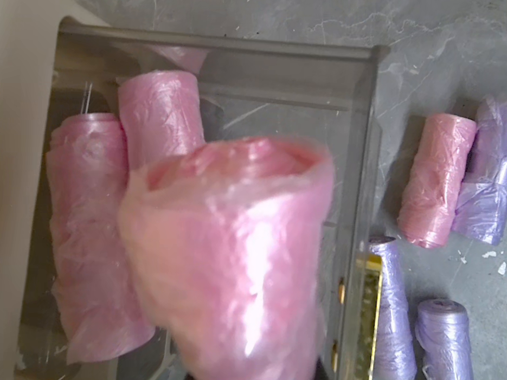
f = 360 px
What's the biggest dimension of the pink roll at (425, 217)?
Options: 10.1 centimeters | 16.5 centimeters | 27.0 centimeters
10.1 centimeters

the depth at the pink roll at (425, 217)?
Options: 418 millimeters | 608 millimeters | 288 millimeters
288 millimeters

